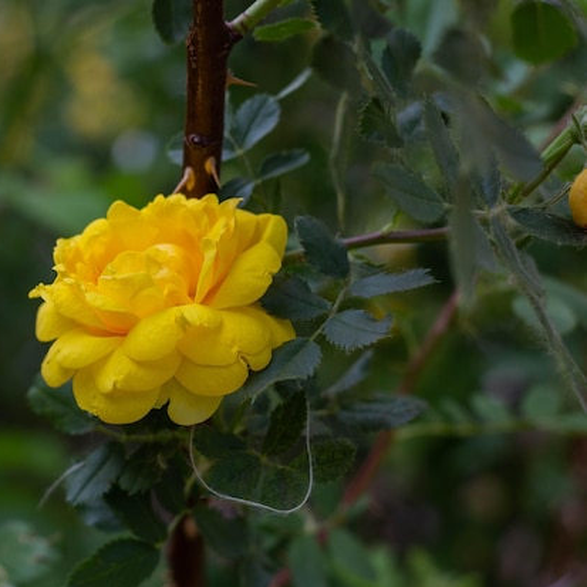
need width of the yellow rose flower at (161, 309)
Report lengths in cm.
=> 5.9cm
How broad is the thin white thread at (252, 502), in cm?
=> 2.5cm
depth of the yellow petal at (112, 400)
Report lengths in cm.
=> 31.7cm
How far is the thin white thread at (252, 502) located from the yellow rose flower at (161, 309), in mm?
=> 45mm
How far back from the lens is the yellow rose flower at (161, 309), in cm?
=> 31.6cm
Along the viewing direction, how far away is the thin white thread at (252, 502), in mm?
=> 321mm
